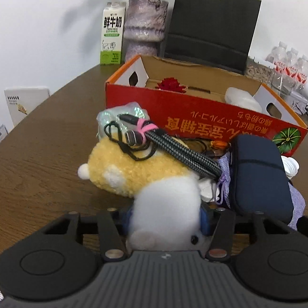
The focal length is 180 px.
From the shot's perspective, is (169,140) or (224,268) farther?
(169,140)

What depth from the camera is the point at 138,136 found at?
0.14m

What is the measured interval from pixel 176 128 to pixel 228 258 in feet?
0.69

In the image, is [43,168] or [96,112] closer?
[43,168]

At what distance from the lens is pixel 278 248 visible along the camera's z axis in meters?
0.05

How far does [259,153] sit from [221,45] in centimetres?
42.7

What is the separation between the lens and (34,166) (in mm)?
195

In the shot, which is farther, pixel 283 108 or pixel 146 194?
pixel 283 108

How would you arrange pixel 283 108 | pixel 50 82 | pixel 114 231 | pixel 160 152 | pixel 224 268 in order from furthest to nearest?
pixel 50 82
pixel 283 108
pixel 160 152
pixel 114 231
pixel 224 268

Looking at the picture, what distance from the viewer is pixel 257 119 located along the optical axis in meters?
0.22

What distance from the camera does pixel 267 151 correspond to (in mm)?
194

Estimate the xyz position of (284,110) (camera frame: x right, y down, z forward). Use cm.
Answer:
(26.8, -9.2, 28.5)

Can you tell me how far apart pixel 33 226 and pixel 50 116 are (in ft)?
0.71

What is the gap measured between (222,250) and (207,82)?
432 millimetres

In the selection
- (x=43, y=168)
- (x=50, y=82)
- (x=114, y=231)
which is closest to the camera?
(x=114, y=231)

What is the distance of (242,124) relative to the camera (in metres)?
0.23

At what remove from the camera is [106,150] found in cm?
15.2

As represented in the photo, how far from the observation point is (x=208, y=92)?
42.5 centimetres

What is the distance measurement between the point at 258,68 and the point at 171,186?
1.842 feet

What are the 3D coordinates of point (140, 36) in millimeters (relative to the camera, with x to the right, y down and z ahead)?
(-47, -361, 454)

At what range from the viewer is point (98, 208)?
0.17m

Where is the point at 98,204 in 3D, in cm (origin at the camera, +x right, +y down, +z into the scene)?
(-5.8, 5.1, 17.0)

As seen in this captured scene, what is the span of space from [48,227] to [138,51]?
22.38 inches
